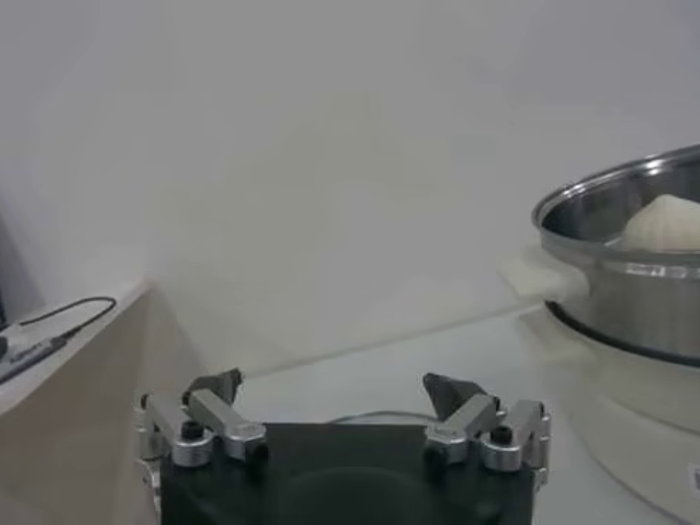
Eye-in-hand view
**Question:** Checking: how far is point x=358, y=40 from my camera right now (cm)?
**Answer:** approx. 63.5 cm

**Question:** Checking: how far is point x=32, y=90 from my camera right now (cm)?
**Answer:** approx. 65.6 cm

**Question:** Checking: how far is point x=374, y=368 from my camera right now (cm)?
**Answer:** approx. 67.5 cm

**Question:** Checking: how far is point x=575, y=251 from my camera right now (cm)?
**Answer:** approx. 33.9 cm

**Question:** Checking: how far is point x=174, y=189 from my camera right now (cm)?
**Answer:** approx. 68.9 cm

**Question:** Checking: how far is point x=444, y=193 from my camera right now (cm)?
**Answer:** approx. 68.5 cm

